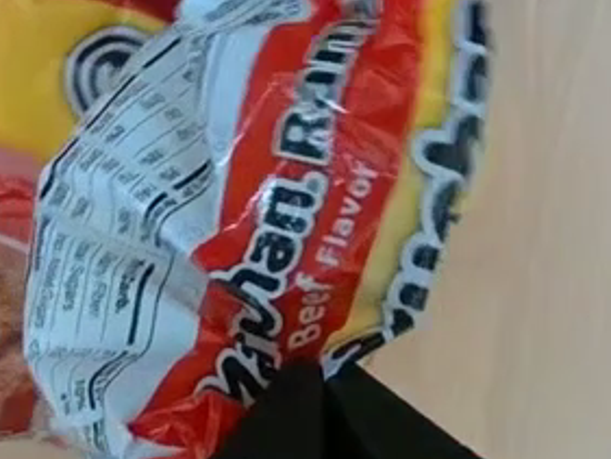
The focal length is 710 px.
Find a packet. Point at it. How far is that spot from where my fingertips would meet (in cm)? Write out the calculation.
Where the fingertips would meet: at (313, 382), depth ~ 11.0 cm
Packet: at (253, 183), depth ~ 10.1 cm
Forward = object depth - fingertip depth = 10.1 - 11.0 = -0.9 cm
Right of the fingertips ~ -0.9 cm
Down from the fingertips ~ -3.0 cm
Distance = sqrt(forward**2 + right**2 + down**2) = sqrt((-0.9)**2 + (-0.9)**2 + (-3.0)**2) = 3.3 cm
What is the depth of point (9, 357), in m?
0.154
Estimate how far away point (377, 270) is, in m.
0.101
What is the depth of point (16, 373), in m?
0.156
